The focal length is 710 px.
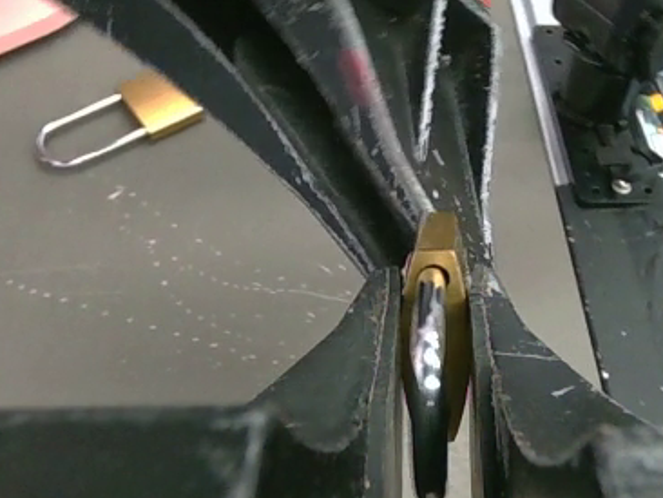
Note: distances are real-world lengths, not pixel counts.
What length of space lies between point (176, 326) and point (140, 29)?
310 mm

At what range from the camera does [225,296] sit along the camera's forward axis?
1.518 ft

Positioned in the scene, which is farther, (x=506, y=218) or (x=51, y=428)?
(x=506, y=218)

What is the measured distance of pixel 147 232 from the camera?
0.489m

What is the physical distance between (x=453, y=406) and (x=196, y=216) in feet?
1.319

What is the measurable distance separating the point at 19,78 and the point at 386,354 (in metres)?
0.547

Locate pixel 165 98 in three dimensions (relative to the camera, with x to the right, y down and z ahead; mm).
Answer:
(-121, -112, 537)

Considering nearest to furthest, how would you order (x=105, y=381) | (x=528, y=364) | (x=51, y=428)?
(x=51, y=428) < (x=528, y=364) < (x=105, y=381)

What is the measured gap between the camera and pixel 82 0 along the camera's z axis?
157 mm

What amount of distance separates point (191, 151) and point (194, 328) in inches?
5.66

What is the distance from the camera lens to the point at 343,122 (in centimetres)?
15.3

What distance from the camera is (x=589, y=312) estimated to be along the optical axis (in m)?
0.451

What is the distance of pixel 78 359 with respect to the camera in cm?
43.9

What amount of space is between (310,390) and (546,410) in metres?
0.028

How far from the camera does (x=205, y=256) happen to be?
1.572 feet

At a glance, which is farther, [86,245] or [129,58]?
[129,58]

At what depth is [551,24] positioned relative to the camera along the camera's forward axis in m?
0.618

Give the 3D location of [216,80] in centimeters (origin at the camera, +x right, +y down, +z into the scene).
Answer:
(-2.5, -3.8, 16.1)

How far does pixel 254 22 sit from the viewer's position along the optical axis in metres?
0.165

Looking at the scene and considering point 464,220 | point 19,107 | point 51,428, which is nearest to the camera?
point 51,428

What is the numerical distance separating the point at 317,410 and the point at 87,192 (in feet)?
1.506

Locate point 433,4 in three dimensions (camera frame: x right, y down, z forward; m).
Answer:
(0.025, -0.060, 0.169)

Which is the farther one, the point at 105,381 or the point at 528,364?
the point at 105,381
